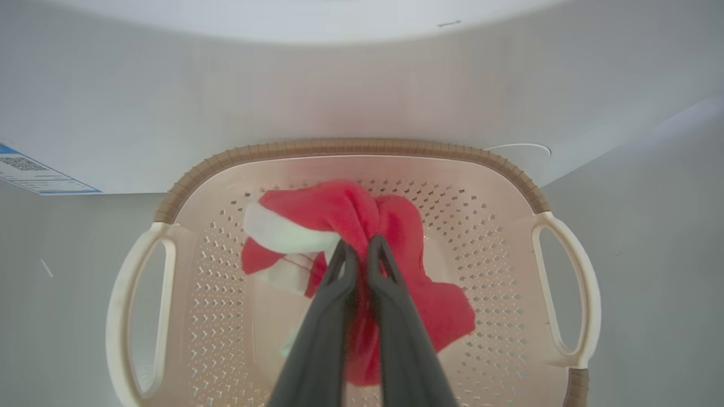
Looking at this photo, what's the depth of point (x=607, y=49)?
approx. 13.9 cm
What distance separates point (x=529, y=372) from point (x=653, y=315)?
approx. 35.1 cm
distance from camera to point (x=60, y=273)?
approx. 27.7 cm
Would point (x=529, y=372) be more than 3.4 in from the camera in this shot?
yes
